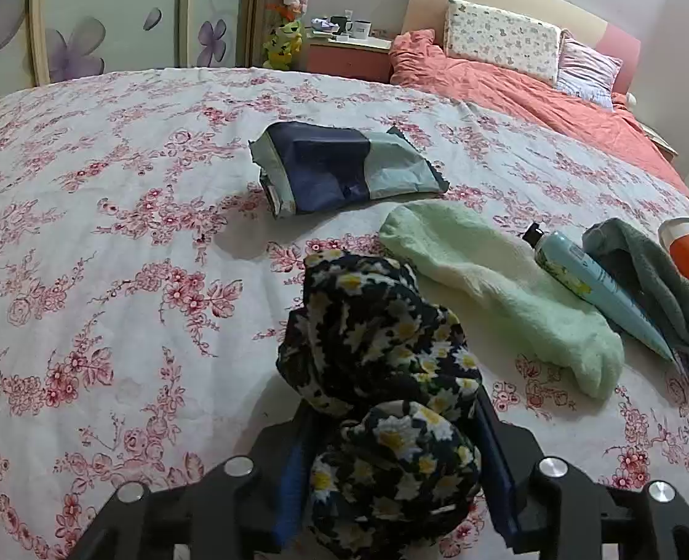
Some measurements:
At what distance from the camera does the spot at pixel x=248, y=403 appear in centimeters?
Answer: 12
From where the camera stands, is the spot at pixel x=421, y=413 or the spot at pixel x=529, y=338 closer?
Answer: spot at pixel x=421, y=413
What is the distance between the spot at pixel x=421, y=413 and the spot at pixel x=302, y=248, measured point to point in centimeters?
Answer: 11
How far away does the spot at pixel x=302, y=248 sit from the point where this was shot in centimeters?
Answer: 18
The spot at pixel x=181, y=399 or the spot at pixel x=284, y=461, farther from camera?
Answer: spot at pixel x=181, y=399
